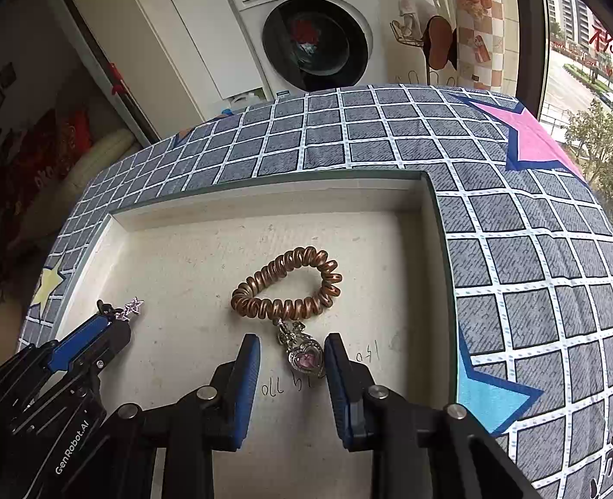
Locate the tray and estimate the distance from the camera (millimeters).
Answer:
[271, 187], 175 millimeters

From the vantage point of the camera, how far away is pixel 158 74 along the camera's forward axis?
773 mm

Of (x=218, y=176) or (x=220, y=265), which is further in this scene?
(x=218, y=176)

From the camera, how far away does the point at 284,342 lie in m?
0.13

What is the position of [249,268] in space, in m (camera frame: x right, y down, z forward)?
(-0.037, 0.012, 0.171)

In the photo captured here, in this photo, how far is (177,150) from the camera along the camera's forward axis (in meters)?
0.33

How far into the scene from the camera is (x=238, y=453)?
104 millimetres

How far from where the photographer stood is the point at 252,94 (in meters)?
1.23

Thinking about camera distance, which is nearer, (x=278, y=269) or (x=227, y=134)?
(x=278, y=269)

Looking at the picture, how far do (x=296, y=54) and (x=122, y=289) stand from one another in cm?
120.4

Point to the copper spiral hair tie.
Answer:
(287, 289)

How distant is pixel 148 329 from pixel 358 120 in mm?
275

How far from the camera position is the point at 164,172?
0.993 feet

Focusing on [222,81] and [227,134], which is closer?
[227,134]

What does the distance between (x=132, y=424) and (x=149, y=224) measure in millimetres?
212

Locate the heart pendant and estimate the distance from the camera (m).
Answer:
(307, 361), 0.122 m

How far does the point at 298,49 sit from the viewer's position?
941 millimetres

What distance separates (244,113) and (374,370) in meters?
0.35

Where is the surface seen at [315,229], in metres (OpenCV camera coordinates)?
(0.006, -0.014, 0.178)

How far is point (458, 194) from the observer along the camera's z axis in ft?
0.56
